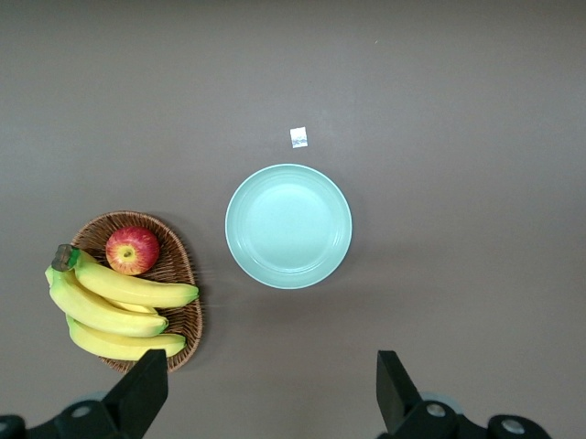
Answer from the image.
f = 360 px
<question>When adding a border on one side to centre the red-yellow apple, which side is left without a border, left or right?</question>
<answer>right</answer>
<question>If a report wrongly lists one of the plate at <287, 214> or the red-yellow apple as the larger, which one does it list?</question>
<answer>the red-yellow apple</answer>
